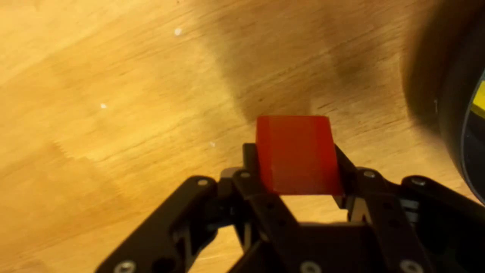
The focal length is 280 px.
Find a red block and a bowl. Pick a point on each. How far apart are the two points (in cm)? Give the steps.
Red block: pixel (298, 151), depth ≈ 14.7 cm
Bowl: pixel (452, 109), depth ≈ 14.8 cm
Difference across the image ≈ 8.5 cm
Depth difference = 14.8 − 14.7 = 0.1 cm
Total distance = √(difference across the image² + depth difference²) = √(8.5² + 0.1²) = 8.5 cm
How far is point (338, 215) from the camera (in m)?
0.260
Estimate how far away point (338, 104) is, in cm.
20.7
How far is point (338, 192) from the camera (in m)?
0.139
